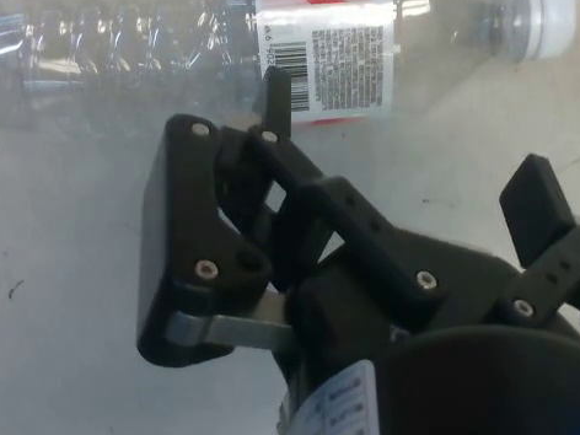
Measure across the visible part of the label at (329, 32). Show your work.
Actual span ≈ 4.8 cm
Edge pixels: (258, 38), (394, 27)
Span in pixels = √((394 - 258)² + (38 - 27)²) = 136 px
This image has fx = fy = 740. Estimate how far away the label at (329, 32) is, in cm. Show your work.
Distance = focal length × actual span / span in pixels = 740 × 4.8 / 136 = 26.1 cm
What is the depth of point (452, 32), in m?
0.280
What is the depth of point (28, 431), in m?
0.479
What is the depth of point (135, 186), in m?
0.371
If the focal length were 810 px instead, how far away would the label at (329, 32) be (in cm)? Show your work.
Distance = focal length × actual span / span in pixels = 810 × 4.8 / 136 = 28.6 cm
